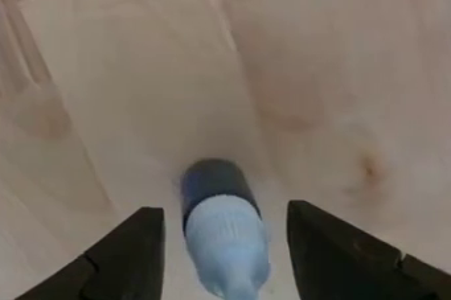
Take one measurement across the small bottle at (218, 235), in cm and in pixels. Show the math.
Real span: about 1.8 cm
Edges: (187, 248), (261, 220)
Span in pixels = sqrt((261 - 187)^2 + (248 - 220)^2) = 79 px
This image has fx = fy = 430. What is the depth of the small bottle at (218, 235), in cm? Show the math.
Distance from the camera = focal length * real span / span in pixels = 430 * 1.8 / 79 = 9.8 cm
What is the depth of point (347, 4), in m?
0.109
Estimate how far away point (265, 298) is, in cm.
13.6
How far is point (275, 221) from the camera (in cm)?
12.7
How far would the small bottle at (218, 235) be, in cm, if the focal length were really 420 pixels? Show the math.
Distance from the camera = focal length * real span / span in pixels = 420 * 1.8 / 79 = 9.6 cm
